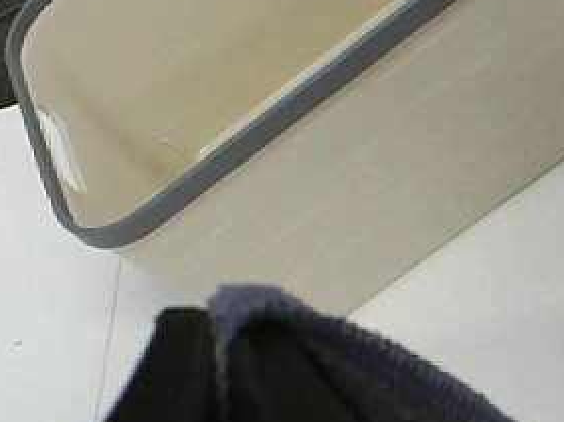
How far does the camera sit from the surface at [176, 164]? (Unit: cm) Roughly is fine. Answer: 81 cm
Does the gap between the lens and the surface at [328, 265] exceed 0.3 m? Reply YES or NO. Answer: YES
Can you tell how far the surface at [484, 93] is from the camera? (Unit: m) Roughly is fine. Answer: 0.58 m
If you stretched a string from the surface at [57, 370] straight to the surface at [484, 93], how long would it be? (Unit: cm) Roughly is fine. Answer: 41 cm
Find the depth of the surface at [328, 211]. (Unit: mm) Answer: 600 mm
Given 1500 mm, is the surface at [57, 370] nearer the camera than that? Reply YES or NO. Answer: YES
